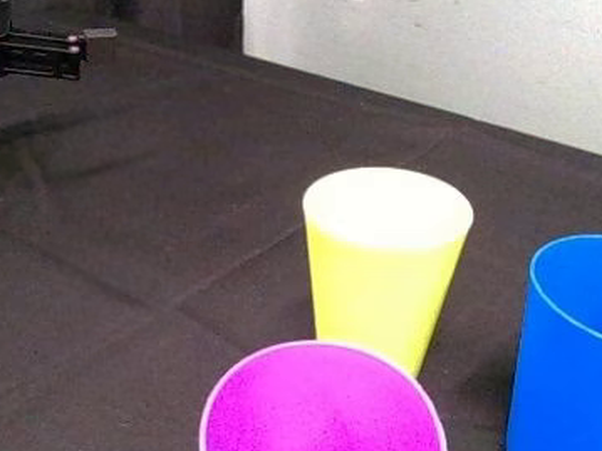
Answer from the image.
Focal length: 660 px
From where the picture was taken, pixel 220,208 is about 0.414 meters away.
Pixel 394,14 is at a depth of 0.876 meters.
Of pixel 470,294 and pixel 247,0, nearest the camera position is pixel 470,294.
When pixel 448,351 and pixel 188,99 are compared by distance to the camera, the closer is pixel 448,351.
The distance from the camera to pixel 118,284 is 0.341 meters.
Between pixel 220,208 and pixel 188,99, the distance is 0.198 meters.
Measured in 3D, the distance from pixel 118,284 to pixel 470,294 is 0.184 meters.
